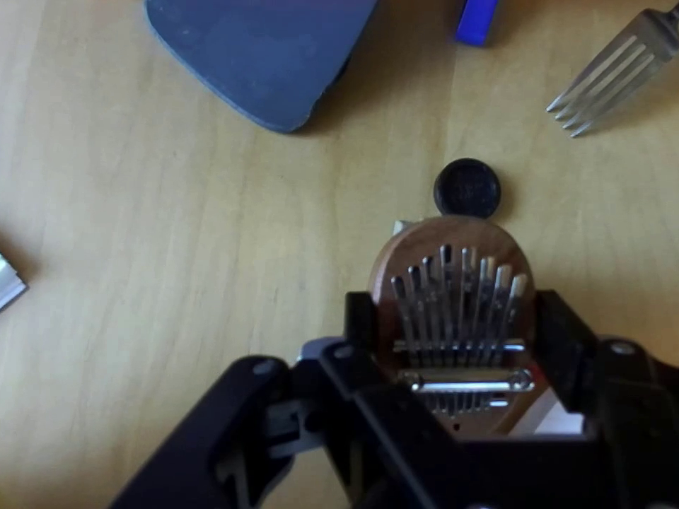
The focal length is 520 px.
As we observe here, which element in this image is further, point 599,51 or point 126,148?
point 599,51

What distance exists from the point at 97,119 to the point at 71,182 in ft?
0.102

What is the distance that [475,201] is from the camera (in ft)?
0.802

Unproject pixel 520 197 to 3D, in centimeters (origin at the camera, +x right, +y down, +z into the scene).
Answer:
(9.0, -2.8, 25.5)

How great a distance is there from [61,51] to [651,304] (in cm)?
30.6

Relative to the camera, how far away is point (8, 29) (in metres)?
0.241

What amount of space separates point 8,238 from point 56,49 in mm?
88

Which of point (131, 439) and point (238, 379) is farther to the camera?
point (131, 439)

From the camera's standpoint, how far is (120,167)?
23.7cm

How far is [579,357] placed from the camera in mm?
129

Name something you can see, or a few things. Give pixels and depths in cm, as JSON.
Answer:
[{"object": "fork", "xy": [625, 66], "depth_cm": 25.1}, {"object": "small brown wooden thumb piano", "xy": [461, 296], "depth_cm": 15.4}, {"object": "black disc", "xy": [465, 187], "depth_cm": 24.5}, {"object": "dark blue spatula blade", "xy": [268, 57], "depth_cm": 23.8}]

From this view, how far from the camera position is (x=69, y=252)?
9.03 inches

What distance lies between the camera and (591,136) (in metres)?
0.263

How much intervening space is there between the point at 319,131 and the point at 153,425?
15.1 cm

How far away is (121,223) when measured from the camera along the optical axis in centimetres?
23.3

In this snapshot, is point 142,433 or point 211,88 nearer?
point 142,433

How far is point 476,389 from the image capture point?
0.487ft

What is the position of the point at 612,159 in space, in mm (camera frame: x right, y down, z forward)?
(140, -49, 262)
